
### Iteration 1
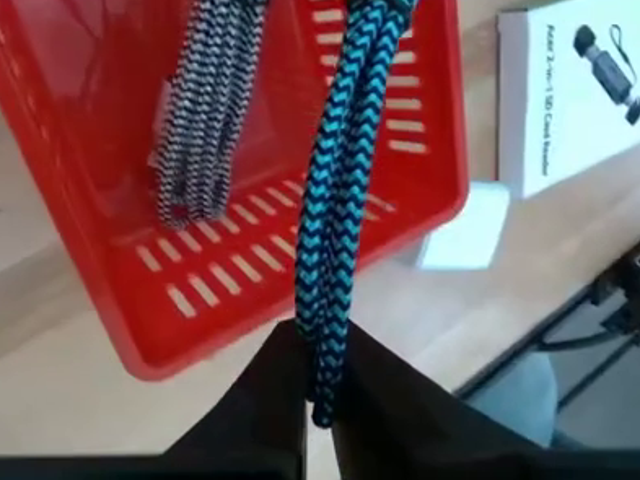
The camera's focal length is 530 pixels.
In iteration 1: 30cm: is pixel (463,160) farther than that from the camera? no
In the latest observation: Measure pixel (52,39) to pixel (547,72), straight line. 19.7cm

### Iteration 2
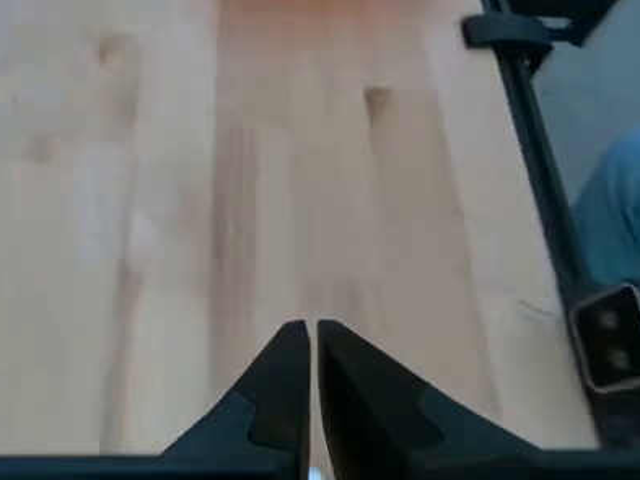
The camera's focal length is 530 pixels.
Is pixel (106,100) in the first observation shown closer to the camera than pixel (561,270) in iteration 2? yes
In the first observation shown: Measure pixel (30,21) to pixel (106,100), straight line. 2.7cm
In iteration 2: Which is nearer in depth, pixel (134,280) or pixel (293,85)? pixel (134,280)
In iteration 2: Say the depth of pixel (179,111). 31.1cm
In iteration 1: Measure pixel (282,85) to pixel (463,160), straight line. 6.4cm
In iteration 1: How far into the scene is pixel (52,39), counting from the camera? 13.3cm
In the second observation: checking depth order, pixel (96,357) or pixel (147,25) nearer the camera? pixel (96,357)
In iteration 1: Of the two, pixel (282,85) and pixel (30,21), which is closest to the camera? pixel (30,21)
